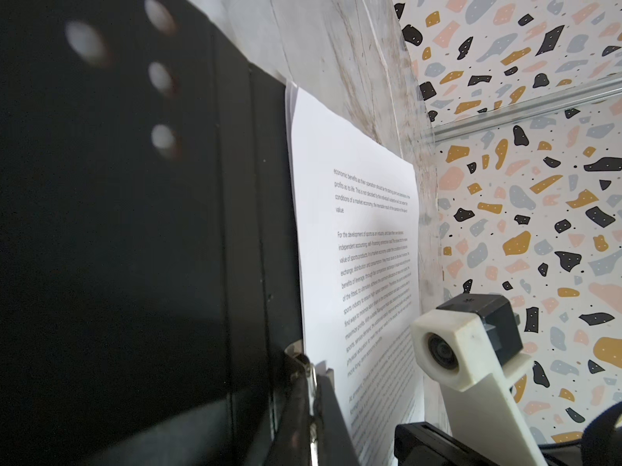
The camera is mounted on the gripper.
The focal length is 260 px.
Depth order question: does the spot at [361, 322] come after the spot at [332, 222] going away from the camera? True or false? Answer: True
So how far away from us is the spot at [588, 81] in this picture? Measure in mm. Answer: 530 millimetres
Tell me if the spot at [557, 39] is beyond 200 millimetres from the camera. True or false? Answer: True
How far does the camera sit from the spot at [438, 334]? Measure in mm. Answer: 126 millimetres
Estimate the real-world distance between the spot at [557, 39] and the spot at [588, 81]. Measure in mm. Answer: 179 millimetres
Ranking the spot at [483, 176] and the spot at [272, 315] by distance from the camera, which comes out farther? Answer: The spot at [483, 176]
